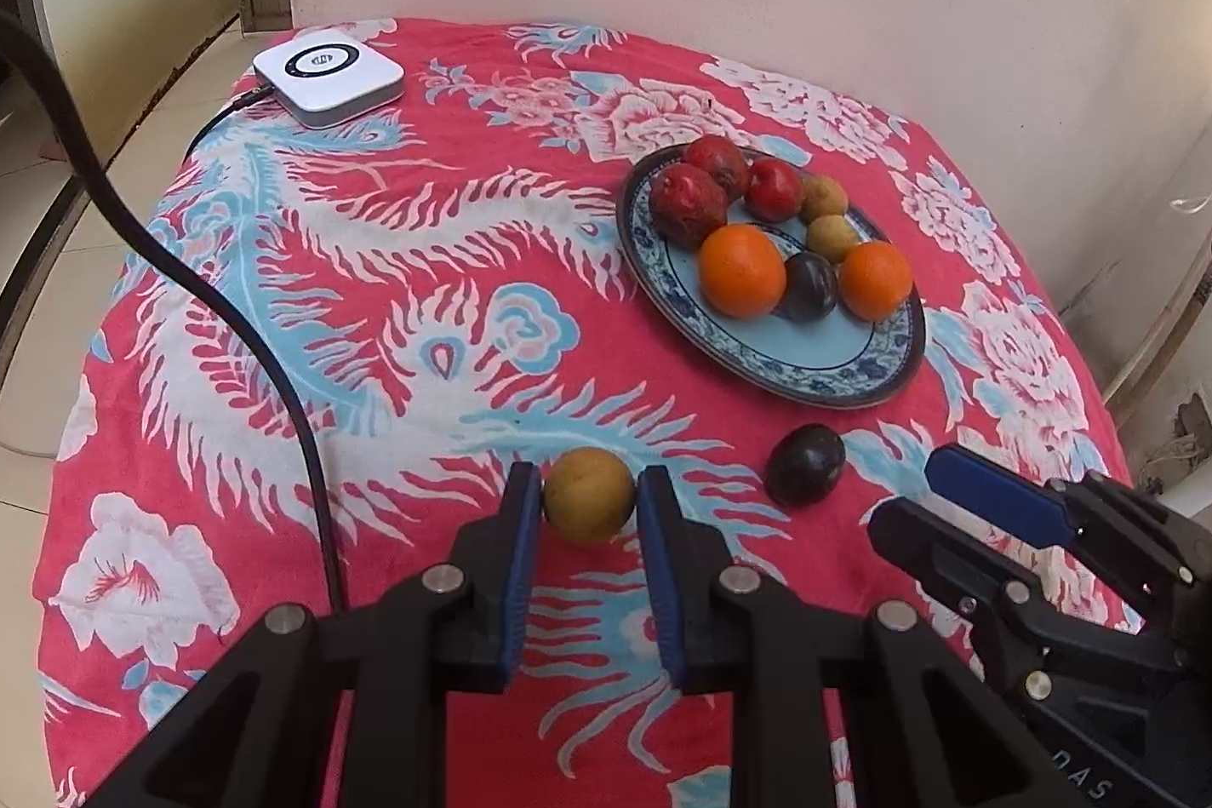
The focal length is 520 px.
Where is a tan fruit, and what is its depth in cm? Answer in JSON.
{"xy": [588, 491], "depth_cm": 11.6}
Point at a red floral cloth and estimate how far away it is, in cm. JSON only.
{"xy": [427, 265], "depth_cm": 18.0}
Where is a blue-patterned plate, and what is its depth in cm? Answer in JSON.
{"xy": [839, 360], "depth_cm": 19.0}
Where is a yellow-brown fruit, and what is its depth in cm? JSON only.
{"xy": [825, 199], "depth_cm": 22.0}
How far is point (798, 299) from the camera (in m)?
0.18
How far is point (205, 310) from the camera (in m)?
0.15
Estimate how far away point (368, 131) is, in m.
0.22
